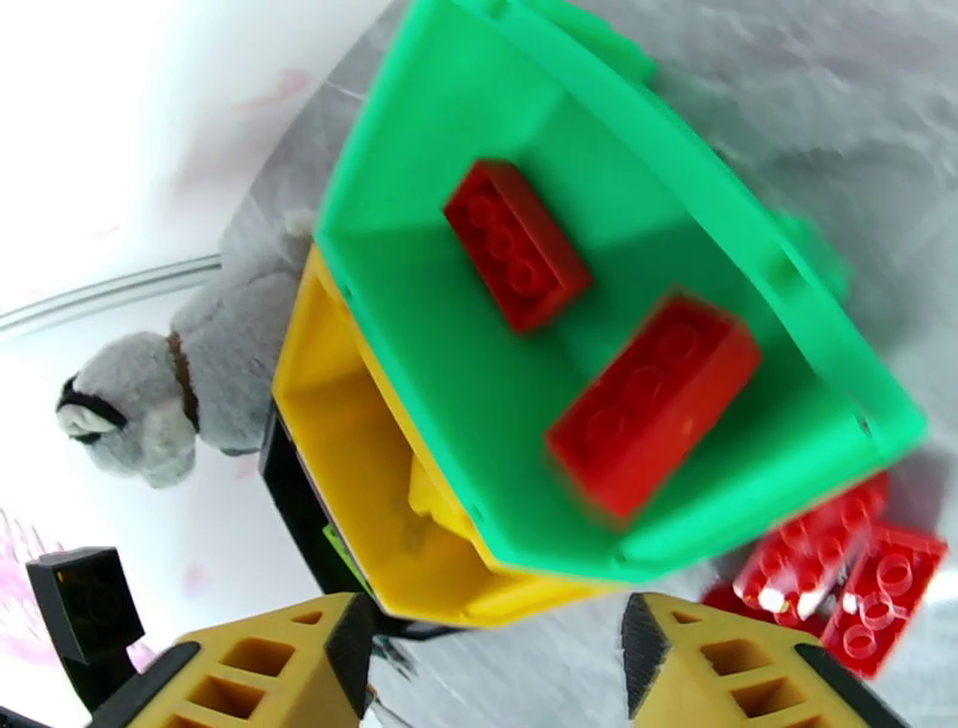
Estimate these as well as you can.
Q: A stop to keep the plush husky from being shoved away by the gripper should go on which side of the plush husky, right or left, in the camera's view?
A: Left.
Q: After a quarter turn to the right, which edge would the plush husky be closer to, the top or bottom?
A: Top.
